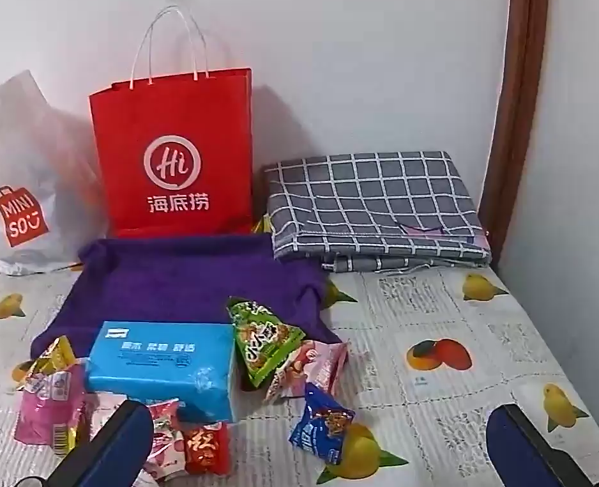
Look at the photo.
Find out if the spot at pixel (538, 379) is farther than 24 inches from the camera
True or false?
false
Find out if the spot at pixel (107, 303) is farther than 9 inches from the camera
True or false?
true
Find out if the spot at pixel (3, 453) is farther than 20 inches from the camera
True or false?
false
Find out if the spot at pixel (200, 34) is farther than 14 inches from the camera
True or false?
true
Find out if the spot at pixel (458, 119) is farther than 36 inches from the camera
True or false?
false
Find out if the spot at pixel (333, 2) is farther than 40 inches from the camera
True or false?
false
